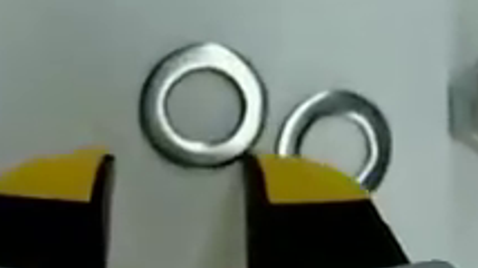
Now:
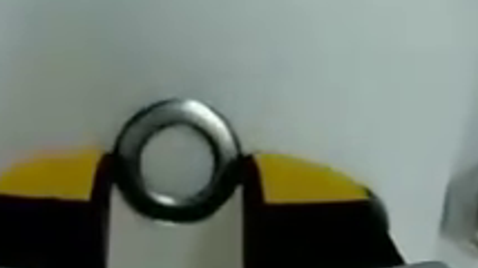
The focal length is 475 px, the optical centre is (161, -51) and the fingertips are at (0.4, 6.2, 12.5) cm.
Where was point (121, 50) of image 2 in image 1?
[118, 23]
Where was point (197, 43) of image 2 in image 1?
[194, 1]
